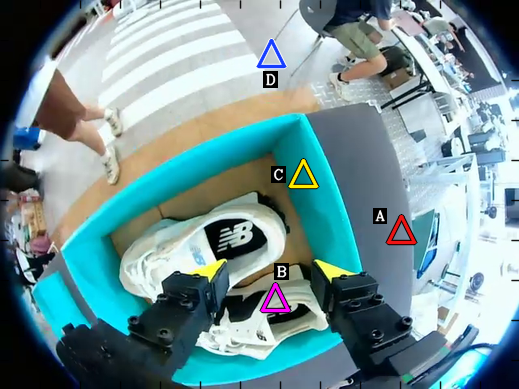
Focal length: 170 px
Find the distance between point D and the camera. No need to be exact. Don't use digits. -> one hundred five centimetres
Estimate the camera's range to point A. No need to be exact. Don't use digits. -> thirty-five centimetres
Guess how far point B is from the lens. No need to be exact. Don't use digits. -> twenty-one centimetres
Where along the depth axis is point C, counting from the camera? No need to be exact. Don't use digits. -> nineteen centimetres
